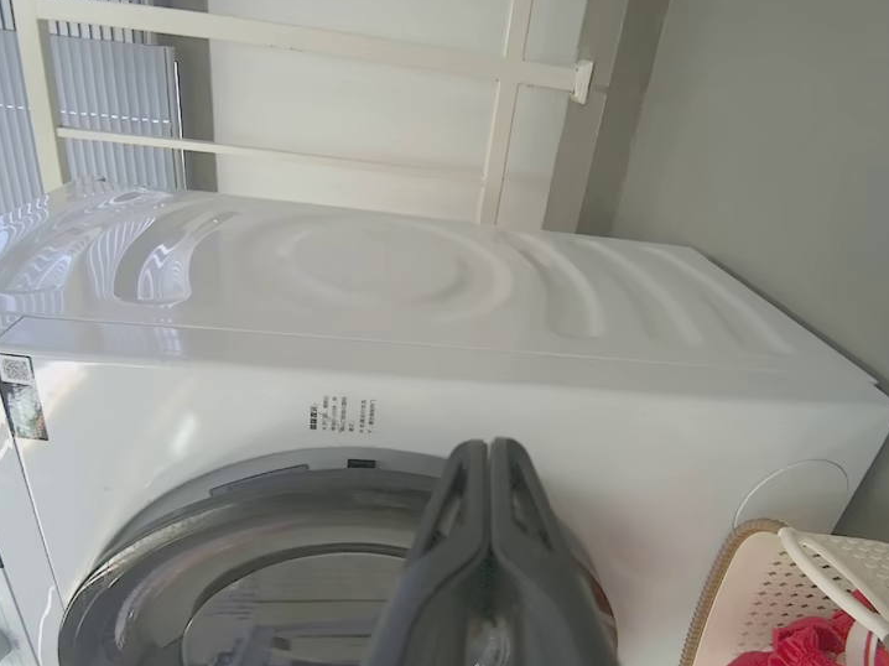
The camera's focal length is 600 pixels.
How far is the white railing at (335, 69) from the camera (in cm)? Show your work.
Actual size ≈ 92.8 cm
Endpoints: (22, 69), (591, 69)
Size in pixels = 591 - 22 = 569 px
Depth = focal length · actual size / size in pixels = 600 · 92.8 / 569 = 97.9 cm
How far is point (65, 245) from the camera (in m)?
0.513
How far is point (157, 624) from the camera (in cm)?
45.7
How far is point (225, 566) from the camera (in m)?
0.441
